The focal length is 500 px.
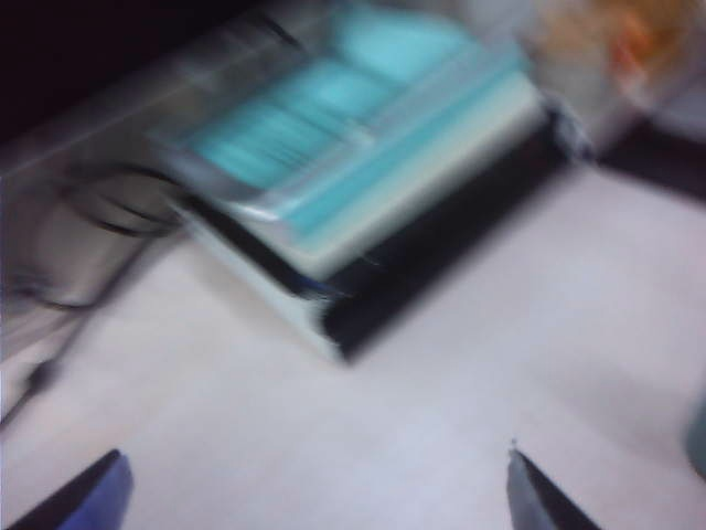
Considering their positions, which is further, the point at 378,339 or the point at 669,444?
the point at 378,339

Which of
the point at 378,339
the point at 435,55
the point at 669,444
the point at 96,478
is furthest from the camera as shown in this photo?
the point at 435,55

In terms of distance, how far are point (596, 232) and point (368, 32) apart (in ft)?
0.818

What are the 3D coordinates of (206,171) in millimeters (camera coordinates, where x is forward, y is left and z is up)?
(337, 104, 63)

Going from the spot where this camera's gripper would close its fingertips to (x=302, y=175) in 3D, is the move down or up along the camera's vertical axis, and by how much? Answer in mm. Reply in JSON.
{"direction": "up", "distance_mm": 95}

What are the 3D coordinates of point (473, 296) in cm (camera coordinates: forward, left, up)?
(35.5, -7.9, -2.1)

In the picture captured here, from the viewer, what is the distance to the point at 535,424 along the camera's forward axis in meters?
0.285

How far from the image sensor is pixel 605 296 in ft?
1.103

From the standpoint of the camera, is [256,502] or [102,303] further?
[102,303]

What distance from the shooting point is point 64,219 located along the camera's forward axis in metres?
0.403

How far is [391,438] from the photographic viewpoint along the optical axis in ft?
0.963

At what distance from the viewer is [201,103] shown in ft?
1.303

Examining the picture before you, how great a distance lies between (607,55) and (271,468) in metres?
0.406

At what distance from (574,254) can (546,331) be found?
0.074 metres

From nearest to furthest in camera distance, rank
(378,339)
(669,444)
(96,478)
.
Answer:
(96,478)
(669,444)
(378,339)

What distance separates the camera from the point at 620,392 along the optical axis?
290mm

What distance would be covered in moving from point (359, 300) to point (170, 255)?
0.205 m

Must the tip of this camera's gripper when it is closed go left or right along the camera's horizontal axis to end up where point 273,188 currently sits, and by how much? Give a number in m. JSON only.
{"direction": "left", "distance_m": 0.046}

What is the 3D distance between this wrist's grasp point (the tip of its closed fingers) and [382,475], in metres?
0.202

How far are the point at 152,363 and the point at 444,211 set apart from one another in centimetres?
23.8

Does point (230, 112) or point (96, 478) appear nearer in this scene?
point (96, 478)

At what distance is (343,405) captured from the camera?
1.028 ft

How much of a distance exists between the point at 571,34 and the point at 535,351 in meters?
0.264

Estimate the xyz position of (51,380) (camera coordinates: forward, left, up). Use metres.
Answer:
(0.368, 0.227, -0.083)

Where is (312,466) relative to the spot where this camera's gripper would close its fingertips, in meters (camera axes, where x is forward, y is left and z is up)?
(0.196, 0.019, -0.078)

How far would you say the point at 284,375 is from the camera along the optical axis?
0.336 meters

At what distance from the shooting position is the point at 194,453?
1.012 ft
